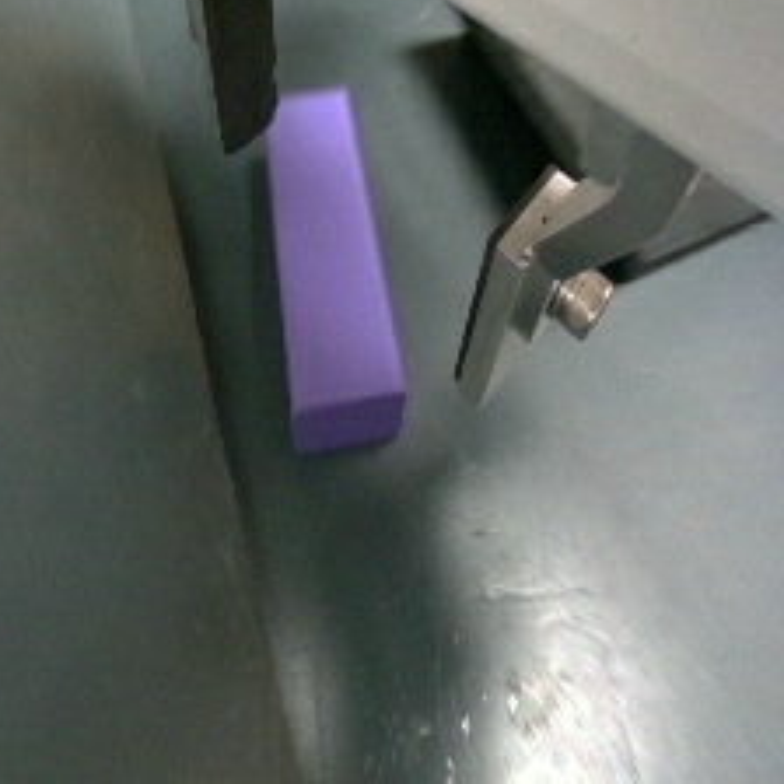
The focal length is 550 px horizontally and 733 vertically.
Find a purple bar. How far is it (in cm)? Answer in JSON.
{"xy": [344, 358], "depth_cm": 15.5}
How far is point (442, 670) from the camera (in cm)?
13.8
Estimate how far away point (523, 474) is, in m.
0.16
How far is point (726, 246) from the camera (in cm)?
19.6
